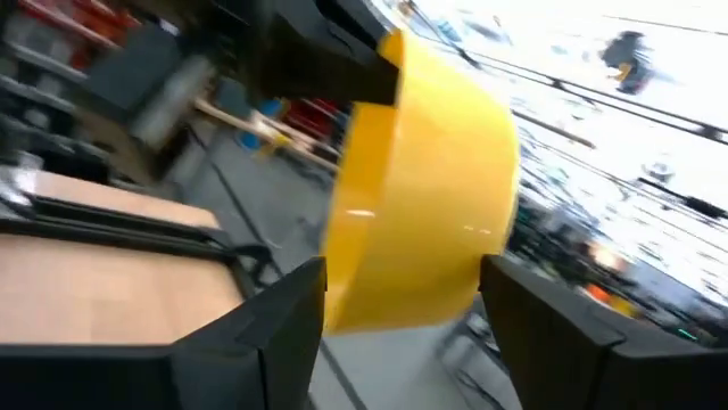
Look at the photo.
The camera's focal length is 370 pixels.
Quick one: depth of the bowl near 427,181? I'd estimate 0.105m.
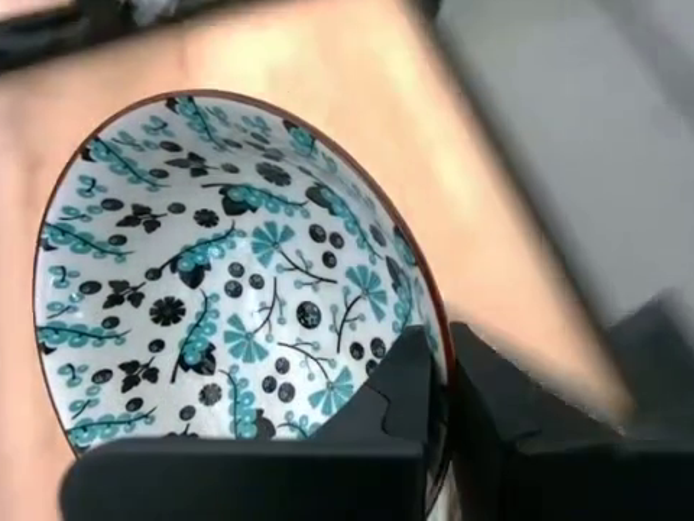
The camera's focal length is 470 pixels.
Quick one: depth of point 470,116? I'd estimate 0.541m.
